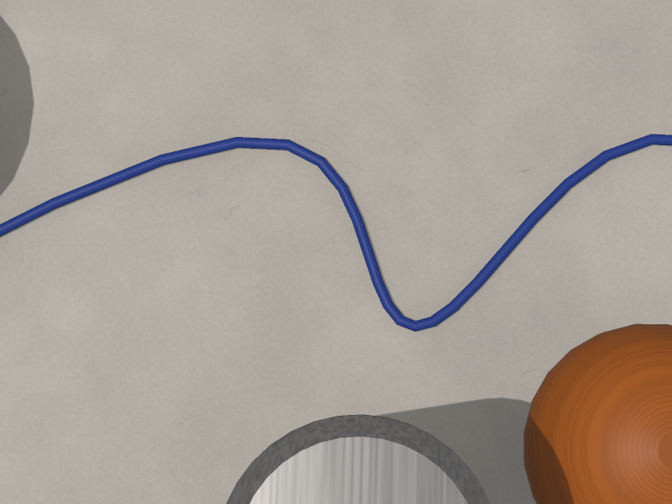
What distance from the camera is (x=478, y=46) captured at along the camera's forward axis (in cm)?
40.9

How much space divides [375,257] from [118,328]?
0.075 metres

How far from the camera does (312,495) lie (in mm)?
261

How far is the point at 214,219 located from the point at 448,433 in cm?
8.9

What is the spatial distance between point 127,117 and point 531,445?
147 millimetres

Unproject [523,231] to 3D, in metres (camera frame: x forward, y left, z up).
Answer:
(0.400, -0.053, 0.006)

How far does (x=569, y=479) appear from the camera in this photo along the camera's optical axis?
345 mm

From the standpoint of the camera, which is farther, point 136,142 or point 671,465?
point 136,142

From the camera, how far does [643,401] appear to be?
34.0 cm

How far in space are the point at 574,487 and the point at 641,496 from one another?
0.054 ft

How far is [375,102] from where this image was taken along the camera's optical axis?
407 mm

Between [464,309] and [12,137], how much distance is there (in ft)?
0.451

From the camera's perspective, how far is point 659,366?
0.344 metres

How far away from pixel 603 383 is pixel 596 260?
6.4 cm

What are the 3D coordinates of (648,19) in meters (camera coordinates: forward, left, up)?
(0.410, -0.090, 0.067)

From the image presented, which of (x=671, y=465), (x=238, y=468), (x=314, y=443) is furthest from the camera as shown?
(x=238, y=468)

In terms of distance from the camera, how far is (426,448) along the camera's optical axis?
264 mm

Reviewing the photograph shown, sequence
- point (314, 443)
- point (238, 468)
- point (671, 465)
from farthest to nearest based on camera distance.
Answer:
point (238, 468), point (671, 465), point (314, 443)

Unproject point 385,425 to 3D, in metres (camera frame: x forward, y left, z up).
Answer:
(0.265, -0.009, -0.032)

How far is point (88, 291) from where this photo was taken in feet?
1.315

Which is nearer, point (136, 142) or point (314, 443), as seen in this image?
point (314, 443)

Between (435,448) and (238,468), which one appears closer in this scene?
(435,448)

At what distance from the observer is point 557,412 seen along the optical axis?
35.1 centimetres
